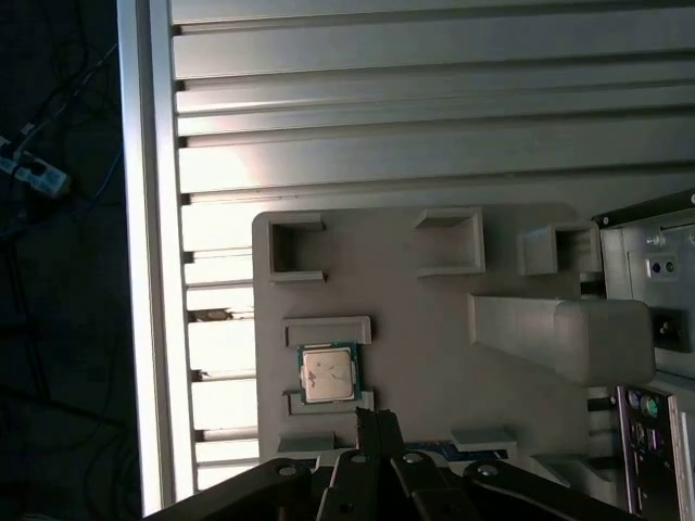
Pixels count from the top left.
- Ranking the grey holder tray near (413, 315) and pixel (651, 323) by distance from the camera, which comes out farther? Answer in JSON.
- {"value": "grey holder tray near (413, 315)"}
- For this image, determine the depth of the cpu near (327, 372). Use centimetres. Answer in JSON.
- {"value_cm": 26.8}
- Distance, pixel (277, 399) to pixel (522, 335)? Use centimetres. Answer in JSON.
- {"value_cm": 15.9}
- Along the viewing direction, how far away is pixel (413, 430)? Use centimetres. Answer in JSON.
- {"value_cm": 28.1}
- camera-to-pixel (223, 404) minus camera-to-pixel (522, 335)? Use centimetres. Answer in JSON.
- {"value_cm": 8.6}
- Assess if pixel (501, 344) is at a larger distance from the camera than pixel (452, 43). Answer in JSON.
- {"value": false}
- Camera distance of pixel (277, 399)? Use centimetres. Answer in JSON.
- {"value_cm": 27.9}
